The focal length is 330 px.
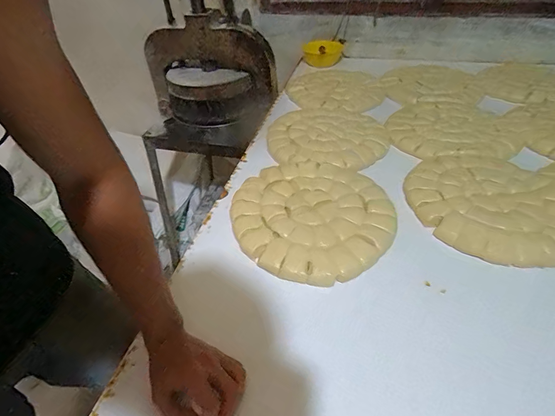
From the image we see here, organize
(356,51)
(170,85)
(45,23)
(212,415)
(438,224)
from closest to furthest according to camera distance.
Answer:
(45,23)
(212,415)
(438,224)
(170,85)
(356,51)

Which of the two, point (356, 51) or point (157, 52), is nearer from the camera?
point (157, 52)

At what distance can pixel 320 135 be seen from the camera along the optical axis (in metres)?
0.874

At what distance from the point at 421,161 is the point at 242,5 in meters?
1.013

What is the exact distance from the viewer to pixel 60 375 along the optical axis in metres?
0.574

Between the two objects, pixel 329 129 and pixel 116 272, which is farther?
pixel 329 129

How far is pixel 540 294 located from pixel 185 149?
3.430 ft

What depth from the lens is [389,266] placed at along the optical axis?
0.602 m

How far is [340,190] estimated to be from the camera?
2.320 feet

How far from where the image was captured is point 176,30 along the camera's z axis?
3.399 ft

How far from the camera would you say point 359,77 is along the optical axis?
46.05 inches

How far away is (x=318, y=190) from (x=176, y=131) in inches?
26.28

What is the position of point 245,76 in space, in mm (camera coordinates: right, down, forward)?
(-104, -431, 1065)

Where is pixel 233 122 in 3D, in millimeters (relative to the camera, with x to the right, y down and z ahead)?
(-144, -281, 1068)

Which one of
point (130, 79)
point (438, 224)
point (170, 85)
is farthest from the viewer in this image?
point (130, 79)

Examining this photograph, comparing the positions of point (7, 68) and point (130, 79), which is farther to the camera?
point (130, 79)

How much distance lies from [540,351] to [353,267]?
0.293 m

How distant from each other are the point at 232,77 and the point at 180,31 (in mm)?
208

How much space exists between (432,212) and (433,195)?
4.6 centimetres

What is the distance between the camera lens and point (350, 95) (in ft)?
3.462

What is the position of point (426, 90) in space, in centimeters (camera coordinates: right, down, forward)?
(50.8, -40.0, 109.9)

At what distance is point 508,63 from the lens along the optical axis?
1.143 meters

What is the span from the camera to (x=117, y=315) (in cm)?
59.8
